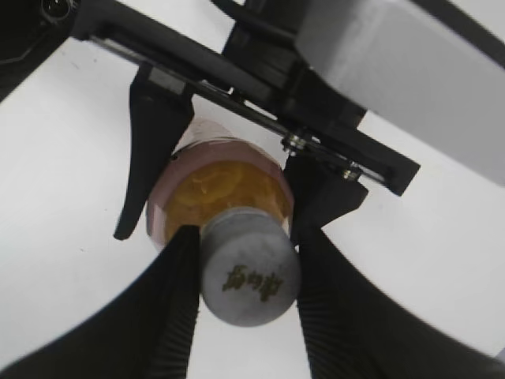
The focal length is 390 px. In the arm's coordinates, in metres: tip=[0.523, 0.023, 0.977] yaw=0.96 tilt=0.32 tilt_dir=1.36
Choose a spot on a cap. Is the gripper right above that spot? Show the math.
Cap: at (250, 276)
Spot straight below the gripper: (250, 256)
Error right in the image ≈ -0.004 m
Error up in the image ≈ 0.001 m
Image right, in the arm's axes = (cos(yaw), sin(yaw)) = (cos(0.96), sin(0.96)) = (0.574, 0.819)
Image up, in the arm's axes = (-sin(yaw), cos(yaw)) = (-0.819, 0.574)
Move = error right × image right + error up × image up = -0.004 × (0.574, 0.819) + 0.001 × (-0.819, 0.574) = (-0.003, -0.003) m
New position = tip + move = (0.523, 0.023) + (-0.003, -0.003) = (0.520, 0.020) m
Distance to move = √((-0.003)² + (-0.003)²) = 0.004 m
Lined up (within 0.02 m)? 0.004 < 0.02, so yes
